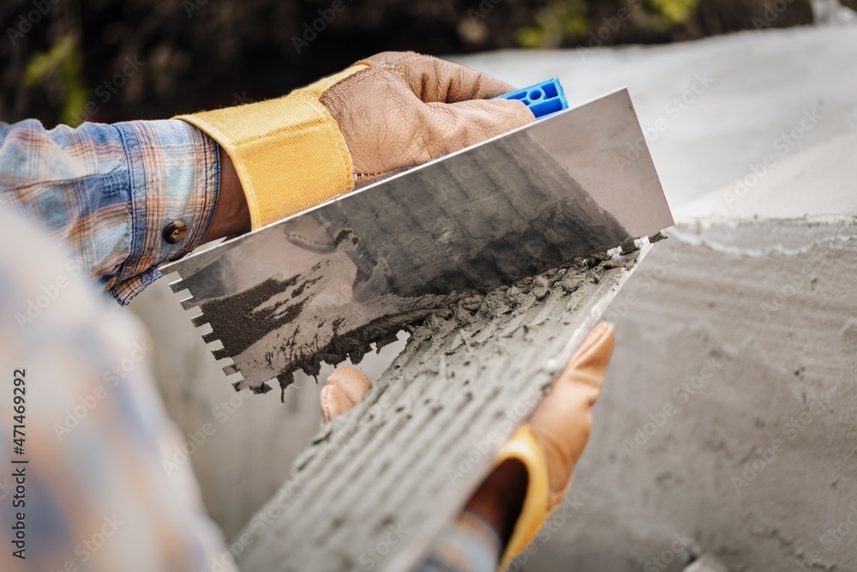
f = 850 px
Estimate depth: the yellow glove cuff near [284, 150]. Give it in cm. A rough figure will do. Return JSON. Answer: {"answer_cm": 50}
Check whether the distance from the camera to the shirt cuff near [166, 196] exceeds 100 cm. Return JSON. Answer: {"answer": false}
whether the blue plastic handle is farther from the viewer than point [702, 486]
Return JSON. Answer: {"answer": false}
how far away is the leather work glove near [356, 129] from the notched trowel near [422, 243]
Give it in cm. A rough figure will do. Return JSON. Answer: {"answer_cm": 8}
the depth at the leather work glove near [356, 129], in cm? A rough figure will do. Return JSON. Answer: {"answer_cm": 52}
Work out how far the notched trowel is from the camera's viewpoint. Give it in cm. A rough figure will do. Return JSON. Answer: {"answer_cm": 50}
